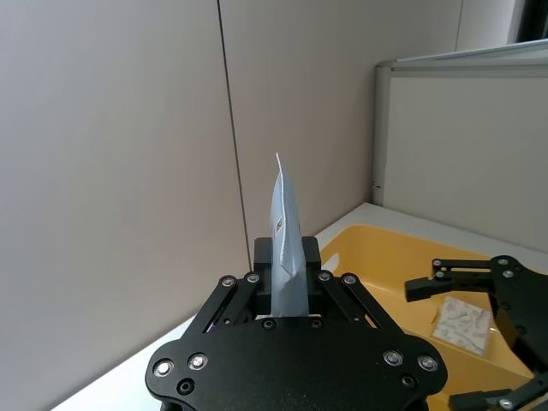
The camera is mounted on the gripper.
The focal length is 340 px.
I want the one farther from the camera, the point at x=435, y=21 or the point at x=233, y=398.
the point at x=435, y=21
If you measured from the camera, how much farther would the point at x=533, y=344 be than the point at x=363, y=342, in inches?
2.8 inches
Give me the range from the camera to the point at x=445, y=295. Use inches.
20.4 inches
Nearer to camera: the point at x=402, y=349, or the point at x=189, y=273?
the point at x=402, y=349
